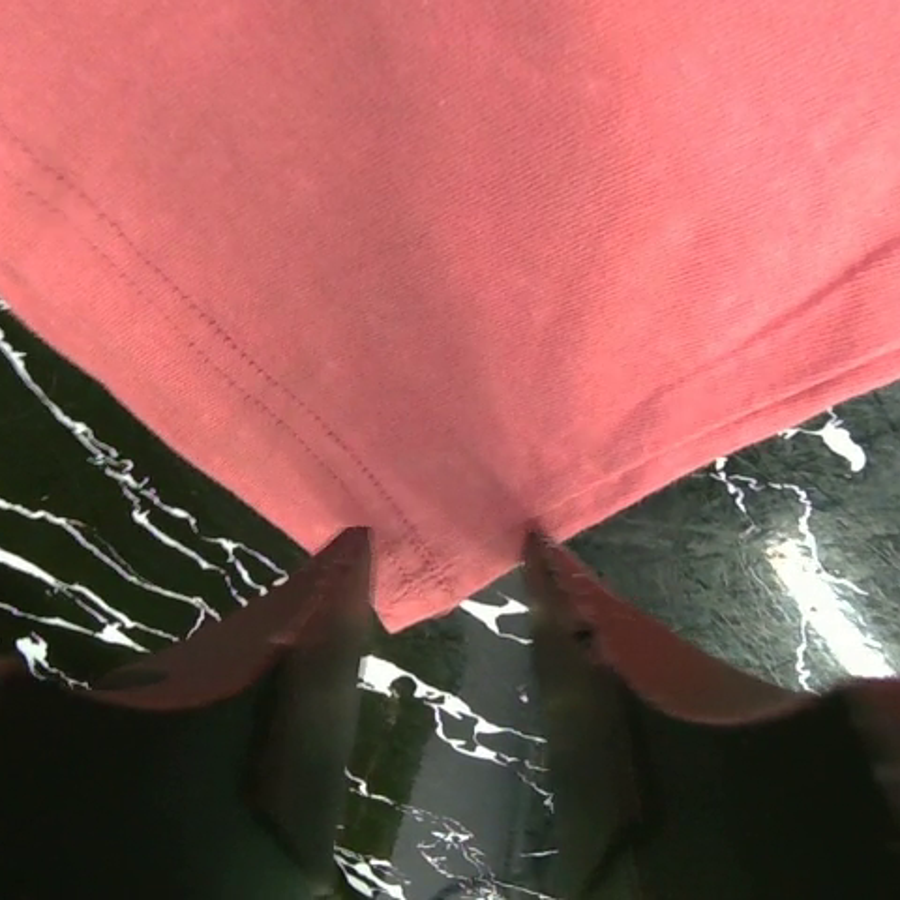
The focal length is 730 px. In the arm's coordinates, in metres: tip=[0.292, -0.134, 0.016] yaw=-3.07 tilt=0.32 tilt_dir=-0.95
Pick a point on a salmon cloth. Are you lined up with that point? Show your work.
Salmon cloth: pixel (447, 272)
Where the gripper would land: (452, 533)
Gap right in the picture ≈ -0.001 m
Gap up in the picture ≈ 0.057 m
Picture right, in the arm's axes = (cos(yaw), sin(yaw)) = (cos(-3.07), sin(-3.07)) = (-0.997, -0.072)
Picture up, in the arm's axes = (-sin(yaw), cos(yaw)) = (0.072, -0.997)
Move = gap right × picture right + gap up × picture up = -0.001 × (-0.997, -0.072) + 0.057 × (0.072, -0.997) = (0.005, -0.057) m
New position = tip + move = (0.292, -0.134) + (0.005, -0.057) = (0.297, -0.191) m
Length of the move = √(0.005² + (-0.057)²) = 0.057 m
Lined up (within 0.02 m)? 0.057 ≥ 0.02, so no
